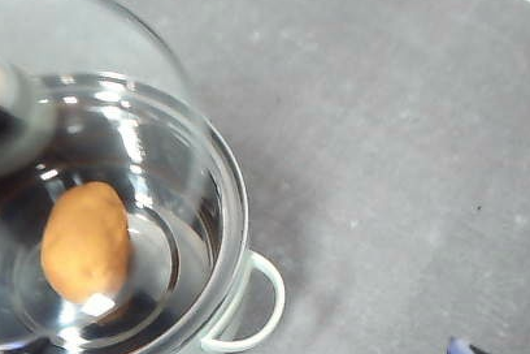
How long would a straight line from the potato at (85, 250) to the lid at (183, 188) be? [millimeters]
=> 90
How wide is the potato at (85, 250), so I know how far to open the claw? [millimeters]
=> 61
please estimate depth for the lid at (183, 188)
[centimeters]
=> 45.3
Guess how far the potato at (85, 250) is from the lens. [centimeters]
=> 41.2
